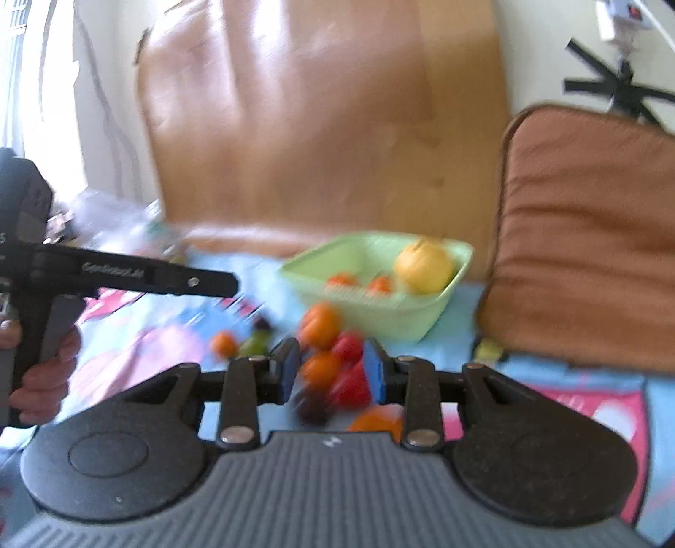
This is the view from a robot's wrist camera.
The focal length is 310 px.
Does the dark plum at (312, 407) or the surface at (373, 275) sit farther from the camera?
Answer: the surface at (373, 275)
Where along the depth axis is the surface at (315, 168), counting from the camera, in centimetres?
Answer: 44.9 cm
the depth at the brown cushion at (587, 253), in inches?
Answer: 11.0 in
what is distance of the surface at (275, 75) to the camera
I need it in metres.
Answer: 0.400 m
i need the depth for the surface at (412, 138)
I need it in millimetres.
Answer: 356 mm
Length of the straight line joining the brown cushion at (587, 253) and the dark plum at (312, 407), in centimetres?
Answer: 34.2 cm
